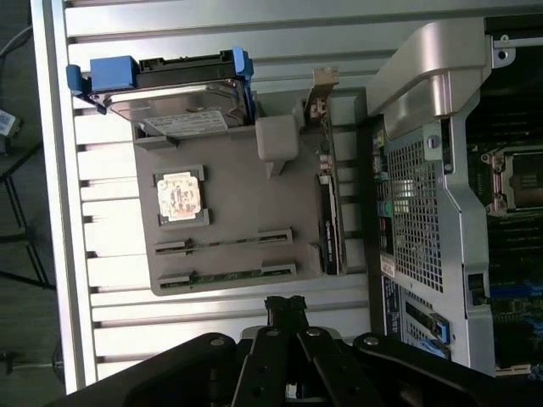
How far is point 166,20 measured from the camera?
1.210 ft

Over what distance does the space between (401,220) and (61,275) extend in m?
0.36

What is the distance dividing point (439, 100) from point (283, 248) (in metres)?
0.21

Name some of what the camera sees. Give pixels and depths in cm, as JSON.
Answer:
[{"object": "twin stick", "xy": [230, 273], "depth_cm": 36.2}]

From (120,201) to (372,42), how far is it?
1.092 ft

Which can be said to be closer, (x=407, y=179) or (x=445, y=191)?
(x=445, y=191)

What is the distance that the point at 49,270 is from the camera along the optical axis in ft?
3.93

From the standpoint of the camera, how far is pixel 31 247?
3.830 ft

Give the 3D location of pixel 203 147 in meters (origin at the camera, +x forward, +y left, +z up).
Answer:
(0.361, 0.073, 0.065)

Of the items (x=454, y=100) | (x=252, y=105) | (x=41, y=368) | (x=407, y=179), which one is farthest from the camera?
(x=41, y=368)

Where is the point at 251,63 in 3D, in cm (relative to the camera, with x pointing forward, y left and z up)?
(21.7, 1.2, 9.4)

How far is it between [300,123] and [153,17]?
207 mm

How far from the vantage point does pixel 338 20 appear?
14.56 inches

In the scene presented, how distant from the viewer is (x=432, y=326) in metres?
0.25

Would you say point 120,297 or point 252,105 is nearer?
point 252,105

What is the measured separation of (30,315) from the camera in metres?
1.22

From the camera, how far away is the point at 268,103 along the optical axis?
0.36m

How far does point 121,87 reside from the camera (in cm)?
21.1
